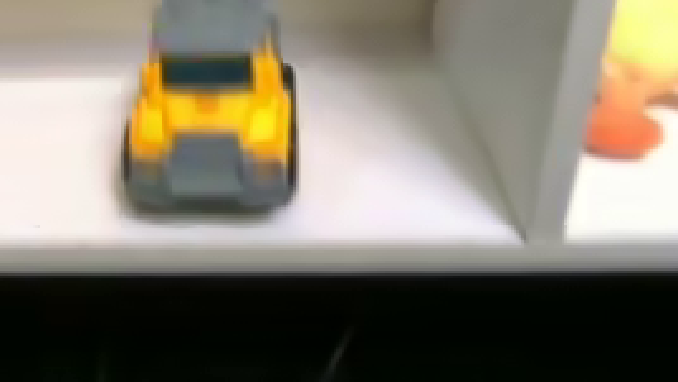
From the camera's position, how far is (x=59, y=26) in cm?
43.7

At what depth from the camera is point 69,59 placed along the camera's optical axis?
0.417m

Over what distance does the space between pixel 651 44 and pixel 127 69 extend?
0.235 m

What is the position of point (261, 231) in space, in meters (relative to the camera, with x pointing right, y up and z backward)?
(-0.028, -0.014, -0.293)

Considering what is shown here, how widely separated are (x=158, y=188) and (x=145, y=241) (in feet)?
0.067

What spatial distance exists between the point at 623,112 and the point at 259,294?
182 millimetres

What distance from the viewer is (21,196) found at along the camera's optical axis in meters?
0.305

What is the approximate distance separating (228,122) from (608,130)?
0.504 feet

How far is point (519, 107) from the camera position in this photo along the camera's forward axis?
0.300m

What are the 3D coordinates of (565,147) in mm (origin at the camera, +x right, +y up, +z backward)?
(70, 14, -279)

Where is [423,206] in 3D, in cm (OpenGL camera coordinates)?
(2.9, -0.6, -31.0)

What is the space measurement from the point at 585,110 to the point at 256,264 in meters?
0.117

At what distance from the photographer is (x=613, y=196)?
12.64 inches

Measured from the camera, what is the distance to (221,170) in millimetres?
277

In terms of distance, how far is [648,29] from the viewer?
354 mm

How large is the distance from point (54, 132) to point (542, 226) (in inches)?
8.02

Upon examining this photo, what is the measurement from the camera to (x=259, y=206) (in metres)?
0.305

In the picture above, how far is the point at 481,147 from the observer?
34.6 centimetres
